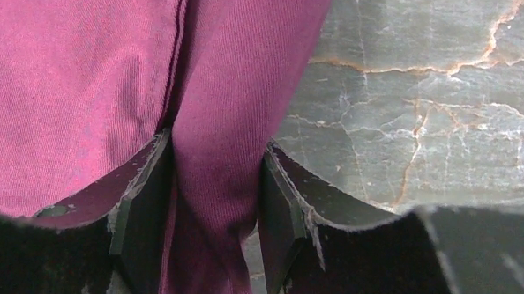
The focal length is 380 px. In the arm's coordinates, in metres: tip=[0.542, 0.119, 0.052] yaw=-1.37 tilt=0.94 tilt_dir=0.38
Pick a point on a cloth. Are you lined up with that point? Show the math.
Cloth: pixel (78, 15)
Where the gripper would land if it went straight down: (211, 138)
Offset right in the image ≈ -0.059 m
Offset up in the image ≈ 0.052 m
Image right, in the arm's axes = (cos(yaw), sin(yaw)) = (cos(-1.37), sin(-1.37)) = (0.199, -0.980)
Image up, in the arm's axes = (-sin(yaw), cos(yaw)) = (0.980, 0.199)
Move = offset right × image right + offset up × image up = -0.059 × (0.199, -0.980) + 0.052 × (0.980, 0.199) = (0.039, 0.068) m
Target = tip + move = (0.542, 0.119) + (0.039, 0.068) = (0.581, 0.187) m
Length of the move = √(0.039² + 0.068²) = 0.078 m
Lined up (within 0.02 m)? 0.078 ≥ 0.02, so no
